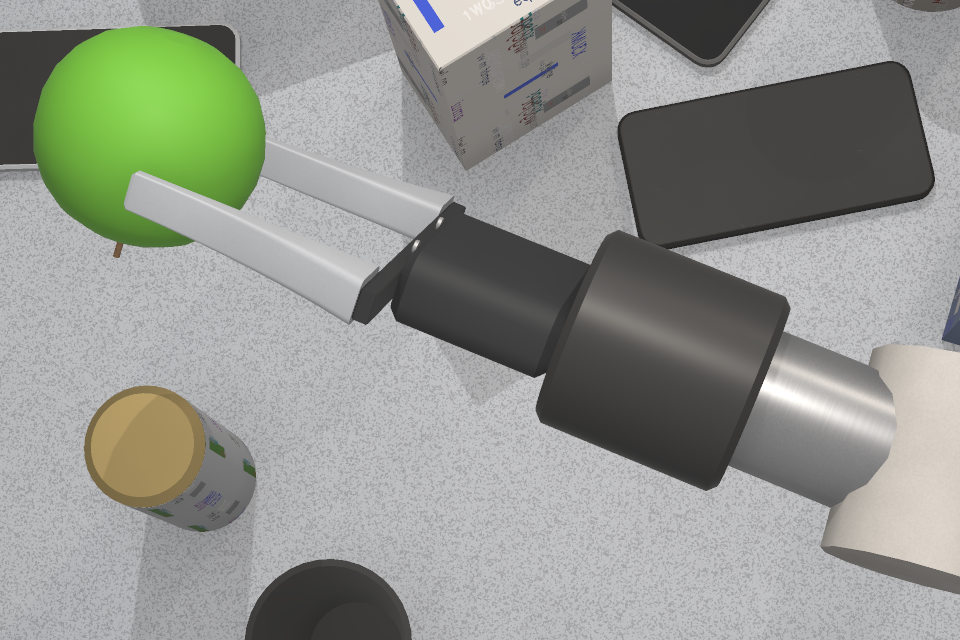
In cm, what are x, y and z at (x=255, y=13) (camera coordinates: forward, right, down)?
(103.1, -11.6, -15.9)

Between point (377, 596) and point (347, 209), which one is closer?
point (347, 209)

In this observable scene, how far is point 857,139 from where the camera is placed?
989mm

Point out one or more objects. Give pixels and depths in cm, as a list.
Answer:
- can (169, 459): 85.3 cm

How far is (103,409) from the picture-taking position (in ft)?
2.824

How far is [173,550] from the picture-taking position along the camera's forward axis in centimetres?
98.1

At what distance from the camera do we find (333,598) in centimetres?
94.7

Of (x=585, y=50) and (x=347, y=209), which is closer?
(x=347, y=209)

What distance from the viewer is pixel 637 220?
0.990 meters

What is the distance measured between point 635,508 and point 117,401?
264mm

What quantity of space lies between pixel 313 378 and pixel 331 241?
0.231ft

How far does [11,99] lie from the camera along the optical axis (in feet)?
3.353

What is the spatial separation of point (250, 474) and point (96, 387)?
0.097 metres

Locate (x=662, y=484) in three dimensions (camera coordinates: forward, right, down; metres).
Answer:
(0.972, 0.089, 0.080)

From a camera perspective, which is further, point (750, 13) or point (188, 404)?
point (750, 13)

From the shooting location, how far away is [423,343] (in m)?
0.993

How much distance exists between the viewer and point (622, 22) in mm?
1017

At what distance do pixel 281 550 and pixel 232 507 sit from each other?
41 millimetres
